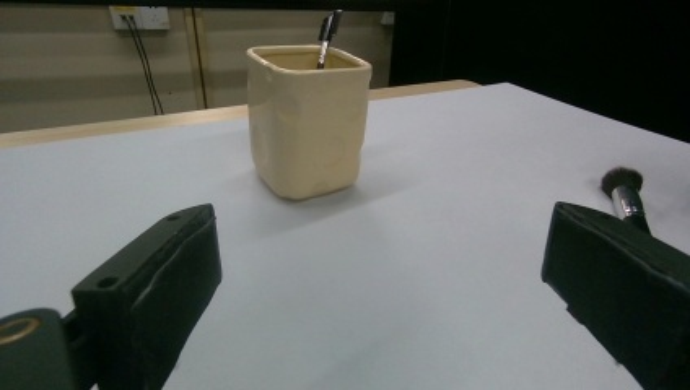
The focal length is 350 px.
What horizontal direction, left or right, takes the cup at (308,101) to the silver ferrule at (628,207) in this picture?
right
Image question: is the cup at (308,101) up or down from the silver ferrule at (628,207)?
up
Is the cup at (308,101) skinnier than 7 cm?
nope
